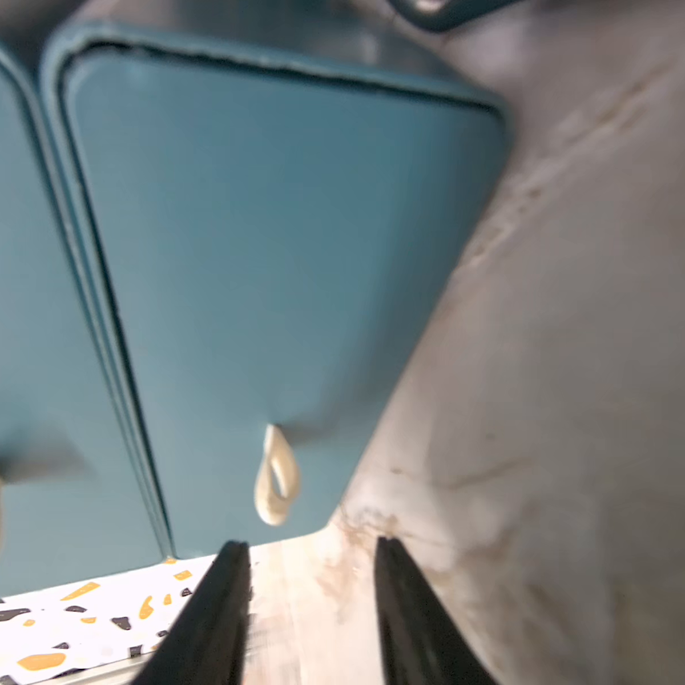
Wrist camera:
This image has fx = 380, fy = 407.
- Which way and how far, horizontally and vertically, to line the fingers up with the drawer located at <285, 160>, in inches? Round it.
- Left: 0 in / up: 3 in
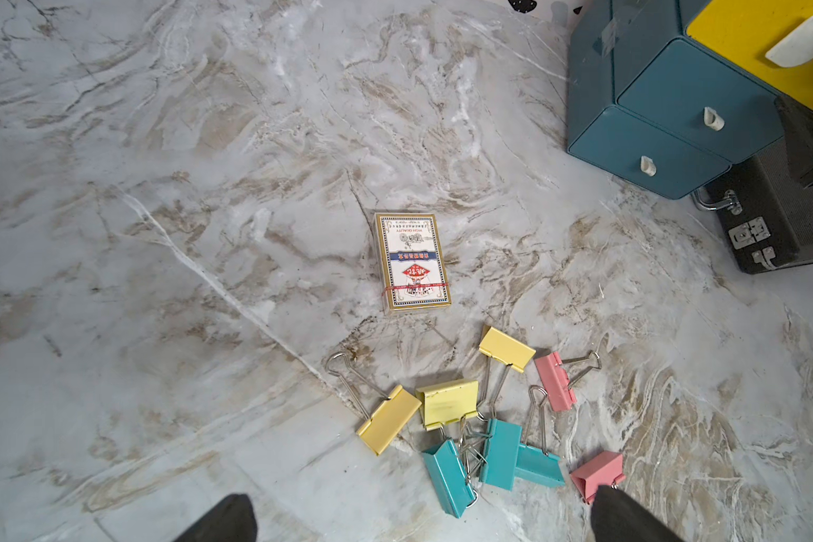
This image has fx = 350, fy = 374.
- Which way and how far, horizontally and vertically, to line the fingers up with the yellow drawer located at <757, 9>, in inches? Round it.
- Right: 11 in / up: 6 in
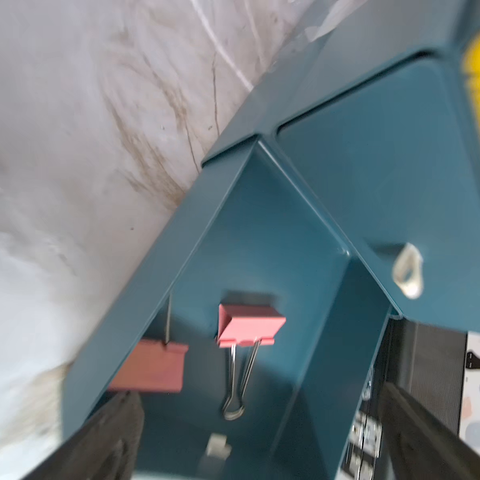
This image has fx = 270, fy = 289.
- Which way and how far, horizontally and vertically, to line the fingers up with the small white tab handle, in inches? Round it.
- Right: 3 in / up: 1 in
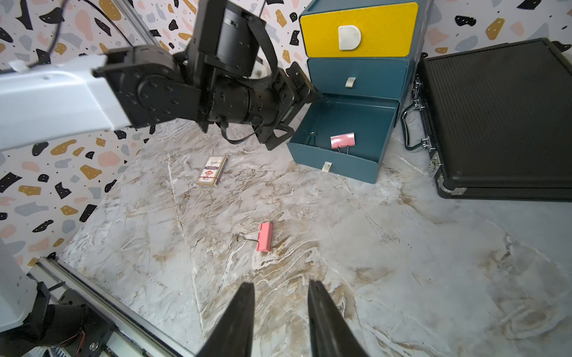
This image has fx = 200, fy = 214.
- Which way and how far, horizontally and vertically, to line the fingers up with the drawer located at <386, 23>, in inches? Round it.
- Right: 6 in / up: 6 in
